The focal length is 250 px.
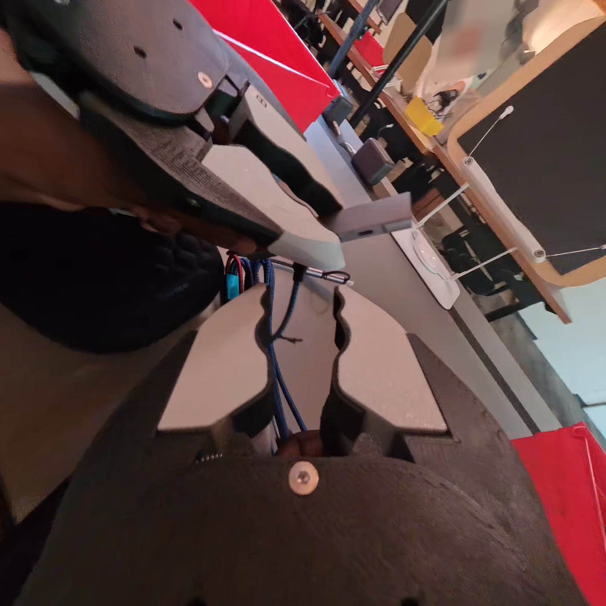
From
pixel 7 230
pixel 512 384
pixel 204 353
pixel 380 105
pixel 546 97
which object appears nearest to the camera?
pixel 204 353

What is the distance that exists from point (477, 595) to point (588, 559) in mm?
272

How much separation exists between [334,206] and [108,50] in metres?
0.110

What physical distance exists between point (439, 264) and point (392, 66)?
1319 mm

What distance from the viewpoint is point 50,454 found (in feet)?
0.391

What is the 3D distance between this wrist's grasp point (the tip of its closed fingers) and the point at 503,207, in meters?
0.455

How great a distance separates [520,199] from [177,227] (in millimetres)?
517

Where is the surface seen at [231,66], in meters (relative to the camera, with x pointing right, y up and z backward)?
(-0.034, 0.111, -0.119)

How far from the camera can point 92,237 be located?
156mm

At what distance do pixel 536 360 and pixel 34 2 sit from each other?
4.725m

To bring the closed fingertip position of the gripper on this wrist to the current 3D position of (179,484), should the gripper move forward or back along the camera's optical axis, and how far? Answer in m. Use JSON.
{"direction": "back", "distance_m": 0.096}

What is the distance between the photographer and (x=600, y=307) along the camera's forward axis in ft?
10.981

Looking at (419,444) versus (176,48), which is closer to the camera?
(419,444)

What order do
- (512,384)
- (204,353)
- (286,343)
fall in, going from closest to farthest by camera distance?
(204,353) < (286,343) < (512,384)

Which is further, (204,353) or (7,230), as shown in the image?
(7,230)

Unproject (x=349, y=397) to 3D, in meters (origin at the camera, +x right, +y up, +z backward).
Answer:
(0.013, -0.026, -0.070)

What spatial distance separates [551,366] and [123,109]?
538.0 centimetres

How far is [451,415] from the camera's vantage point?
0.066 m

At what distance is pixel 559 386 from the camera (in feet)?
11.547

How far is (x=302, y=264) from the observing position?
0.443ft

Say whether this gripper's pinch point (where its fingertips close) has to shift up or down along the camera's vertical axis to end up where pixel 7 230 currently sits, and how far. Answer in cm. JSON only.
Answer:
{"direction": "up", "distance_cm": 3.0}

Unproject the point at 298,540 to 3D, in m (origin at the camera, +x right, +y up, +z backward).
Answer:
(-0.001, -0.039, -0.042)

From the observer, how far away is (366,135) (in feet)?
6.281

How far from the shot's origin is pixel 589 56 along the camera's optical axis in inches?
14.31

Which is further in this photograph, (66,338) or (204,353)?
(66,338)

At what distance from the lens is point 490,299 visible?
11.699 feet

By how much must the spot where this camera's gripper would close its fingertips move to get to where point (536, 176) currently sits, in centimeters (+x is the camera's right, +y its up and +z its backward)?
(36.8, 19.1, -25.6)
